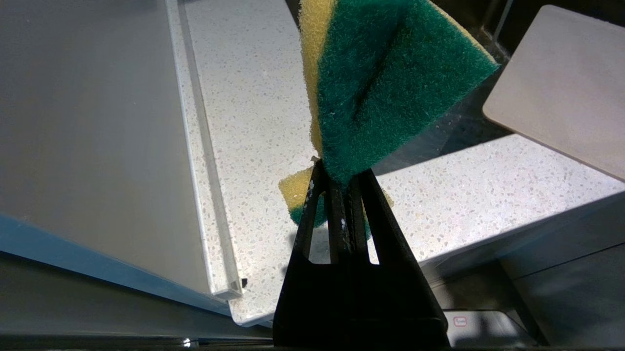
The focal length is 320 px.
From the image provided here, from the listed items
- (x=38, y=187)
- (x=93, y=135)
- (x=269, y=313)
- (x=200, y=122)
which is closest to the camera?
(x=38, y=187)

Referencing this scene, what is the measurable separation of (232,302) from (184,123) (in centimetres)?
19.6

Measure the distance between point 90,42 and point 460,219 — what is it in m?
0.351

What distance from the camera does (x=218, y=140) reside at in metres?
0.386

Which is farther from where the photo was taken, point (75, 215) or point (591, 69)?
point (591, 69)

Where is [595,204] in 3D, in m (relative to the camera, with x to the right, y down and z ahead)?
(0.310, 0.027, 0.342)

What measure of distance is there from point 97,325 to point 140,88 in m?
0.187

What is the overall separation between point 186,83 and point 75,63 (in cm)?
19.3

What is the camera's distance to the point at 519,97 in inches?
15.49

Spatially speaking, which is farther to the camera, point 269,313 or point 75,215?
point 269,313

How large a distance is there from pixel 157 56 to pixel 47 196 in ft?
0.812

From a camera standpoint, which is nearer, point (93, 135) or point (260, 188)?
point (93, 135)

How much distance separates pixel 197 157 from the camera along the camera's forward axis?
0.329 m

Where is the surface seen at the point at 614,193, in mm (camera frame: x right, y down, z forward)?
(319, 14, 332)

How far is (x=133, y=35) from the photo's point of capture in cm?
29.2

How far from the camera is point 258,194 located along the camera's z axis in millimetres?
349

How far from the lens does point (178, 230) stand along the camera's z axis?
0.831 feet

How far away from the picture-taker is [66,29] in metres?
0.192

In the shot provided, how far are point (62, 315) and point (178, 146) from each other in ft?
0.610

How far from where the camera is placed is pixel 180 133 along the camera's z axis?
32.5 centimetres

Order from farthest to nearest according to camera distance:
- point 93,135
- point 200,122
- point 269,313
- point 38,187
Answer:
point 200,122
point 269,313
point 93,135
point 38,187

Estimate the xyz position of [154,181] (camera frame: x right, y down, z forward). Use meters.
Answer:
(-0.119, 0.001, 0.237)

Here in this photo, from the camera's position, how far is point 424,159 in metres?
0.369
